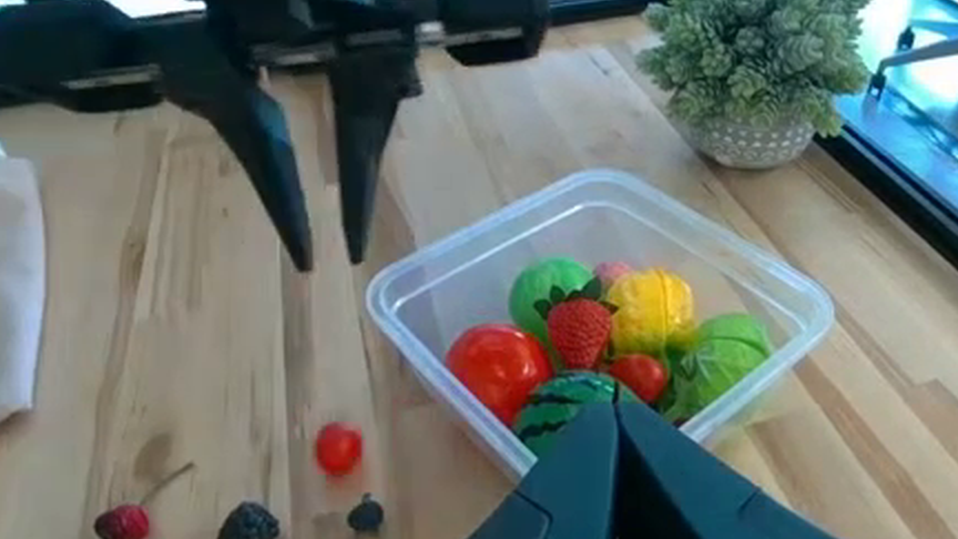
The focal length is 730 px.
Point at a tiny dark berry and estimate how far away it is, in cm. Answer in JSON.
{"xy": [369, 515], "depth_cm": 32.5}
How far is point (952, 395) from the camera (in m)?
0.38
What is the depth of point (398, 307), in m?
0.36
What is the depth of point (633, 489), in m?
0.09
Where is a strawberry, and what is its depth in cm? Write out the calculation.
Location: (575, 316)
Opposite edges: (569, 293), (598, 360)
Size in the image = sqrt((598 - 569)**2 + (360 - 293)**2) = 73 px
True size ~ 3.7 cm
Distance = focal length * true size / size in the image = 730 * 3.7 / 73 = 37.0 cm
